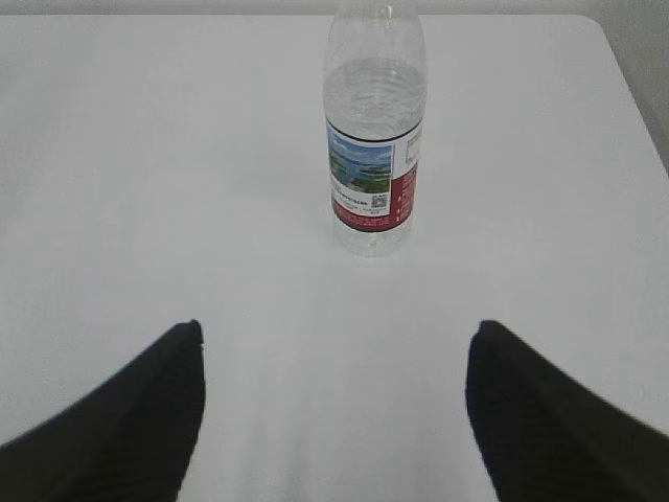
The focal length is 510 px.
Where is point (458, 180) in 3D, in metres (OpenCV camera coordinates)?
(0.106, -0.045, 0.448)

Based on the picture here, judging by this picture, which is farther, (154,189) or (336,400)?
(154,189)

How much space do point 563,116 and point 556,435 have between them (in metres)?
0.474

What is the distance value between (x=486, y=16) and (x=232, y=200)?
1.248 ft

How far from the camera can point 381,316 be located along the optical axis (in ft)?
1.211

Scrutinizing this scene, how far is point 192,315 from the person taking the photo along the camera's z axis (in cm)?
37.5

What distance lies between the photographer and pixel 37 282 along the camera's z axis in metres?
0.397

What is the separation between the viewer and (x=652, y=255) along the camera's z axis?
0.393 m

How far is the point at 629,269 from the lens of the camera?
38.6cm

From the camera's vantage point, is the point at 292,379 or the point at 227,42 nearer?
the point at 292,379

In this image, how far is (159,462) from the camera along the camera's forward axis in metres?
0.089

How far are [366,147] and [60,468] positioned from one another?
0.263 metres

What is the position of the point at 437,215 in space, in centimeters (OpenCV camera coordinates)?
(8.3, -1.3, 42.4)

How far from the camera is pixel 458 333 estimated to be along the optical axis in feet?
1.180

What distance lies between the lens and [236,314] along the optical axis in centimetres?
37.4

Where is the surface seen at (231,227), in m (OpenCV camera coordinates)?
(-0.087, -0.004, 0.424)

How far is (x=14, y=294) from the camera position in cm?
39.1

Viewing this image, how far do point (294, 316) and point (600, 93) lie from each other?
1.241ft

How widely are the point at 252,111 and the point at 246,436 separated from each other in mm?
313

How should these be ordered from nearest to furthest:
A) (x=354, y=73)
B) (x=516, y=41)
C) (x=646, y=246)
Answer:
(x=354, y=73)
(x=646, y=246)
(x=516, y=41)

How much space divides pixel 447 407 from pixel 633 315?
5.98 inches

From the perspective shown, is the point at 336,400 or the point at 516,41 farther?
the point at 516,41

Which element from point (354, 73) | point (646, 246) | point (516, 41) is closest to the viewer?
point (354, 73)
